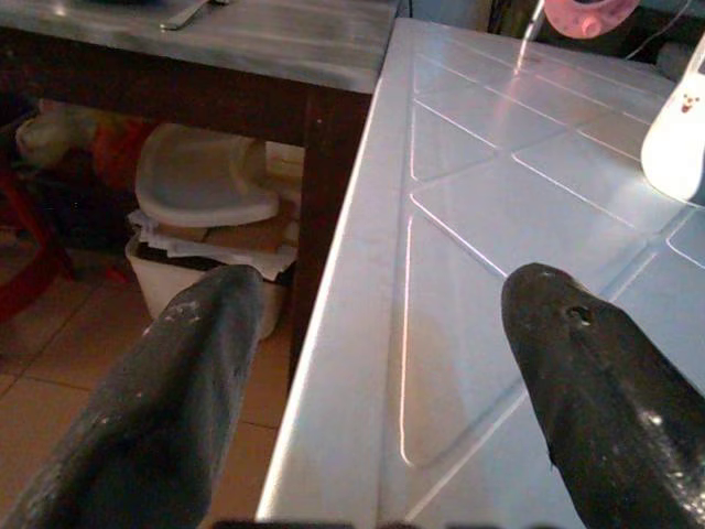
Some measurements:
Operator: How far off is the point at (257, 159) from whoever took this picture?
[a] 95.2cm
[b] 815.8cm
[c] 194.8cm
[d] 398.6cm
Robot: a
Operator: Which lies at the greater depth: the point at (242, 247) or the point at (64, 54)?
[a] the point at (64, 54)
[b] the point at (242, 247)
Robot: b
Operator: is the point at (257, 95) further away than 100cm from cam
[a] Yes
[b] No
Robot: b
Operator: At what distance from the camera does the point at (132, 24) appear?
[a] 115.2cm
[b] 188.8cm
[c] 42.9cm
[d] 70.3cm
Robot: c
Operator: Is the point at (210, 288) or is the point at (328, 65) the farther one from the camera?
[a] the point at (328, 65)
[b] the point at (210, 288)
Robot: a
